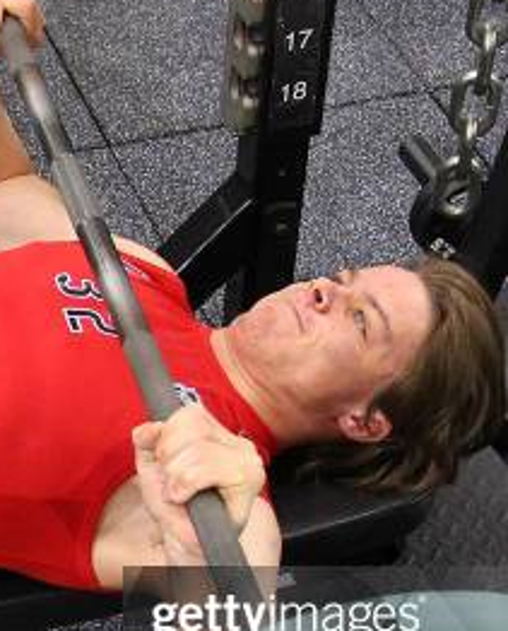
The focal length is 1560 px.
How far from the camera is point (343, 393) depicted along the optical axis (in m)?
1.77

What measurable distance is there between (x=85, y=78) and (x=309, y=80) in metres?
1.13

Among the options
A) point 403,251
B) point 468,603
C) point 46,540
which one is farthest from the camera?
point 403,251

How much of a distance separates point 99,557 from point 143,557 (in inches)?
2.0

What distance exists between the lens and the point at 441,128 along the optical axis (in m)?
3.16

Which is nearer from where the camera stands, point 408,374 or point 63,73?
point 408,374

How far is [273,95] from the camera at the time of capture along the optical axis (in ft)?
7.13

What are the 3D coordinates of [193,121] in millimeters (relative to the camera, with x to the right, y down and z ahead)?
(-121, -388, 3142)

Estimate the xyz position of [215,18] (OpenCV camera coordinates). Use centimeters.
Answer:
(-8, -64, 341)

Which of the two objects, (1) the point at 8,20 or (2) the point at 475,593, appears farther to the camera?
(1) the point at 8,20

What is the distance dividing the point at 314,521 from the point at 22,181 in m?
0.62

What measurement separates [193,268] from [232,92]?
0.27m

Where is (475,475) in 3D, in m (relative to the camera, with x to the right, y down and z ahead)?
(0.32, 0.23, 2.27)

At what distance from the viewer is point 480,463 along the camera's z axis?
7.47 ft

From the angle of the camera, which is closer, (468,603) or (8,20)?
(468,603)

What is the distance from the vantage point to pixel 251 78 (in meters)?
2.16

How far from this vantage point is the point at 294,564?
1749 millimetres

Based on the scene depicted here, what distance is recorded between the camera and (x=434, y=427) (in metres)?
1.79

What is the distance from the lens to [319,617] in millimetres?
1174

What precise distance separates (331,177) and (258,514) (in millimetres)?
1569

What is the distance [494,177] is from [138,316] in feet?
3.09

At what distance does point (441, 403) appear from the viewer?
177 centimetres

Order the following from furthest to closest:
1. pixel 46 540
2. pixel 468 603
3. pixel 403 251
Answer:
pixel 403 251
pixel 46 540
pixel 468 603
